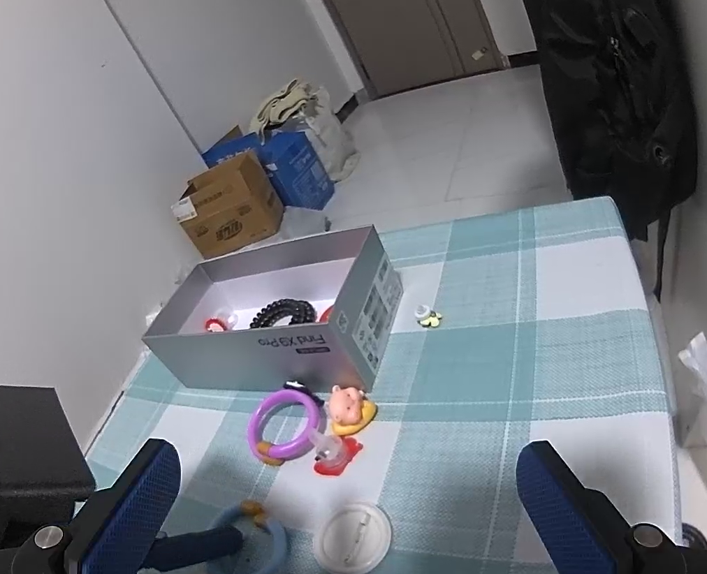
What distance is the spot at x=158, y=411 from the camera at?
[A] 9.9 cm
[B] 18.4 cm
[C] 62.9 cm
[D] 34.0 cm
D
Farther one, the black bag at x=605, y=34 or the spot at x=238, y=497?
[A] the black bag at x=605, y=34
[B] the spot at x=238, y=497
A
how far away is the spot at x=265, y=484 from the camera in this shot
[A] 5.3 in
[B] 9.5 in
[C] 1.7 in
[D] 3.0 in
B
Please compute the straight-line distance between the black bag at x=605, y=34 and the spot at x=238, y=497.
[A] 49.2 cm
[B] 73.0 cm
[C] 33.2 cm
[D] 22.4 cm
A
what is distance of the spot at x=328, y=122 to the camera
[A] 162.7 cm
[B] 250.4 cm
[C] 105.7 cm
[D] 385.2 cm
A
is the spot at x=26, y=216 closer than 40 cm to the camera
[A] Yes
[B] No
B
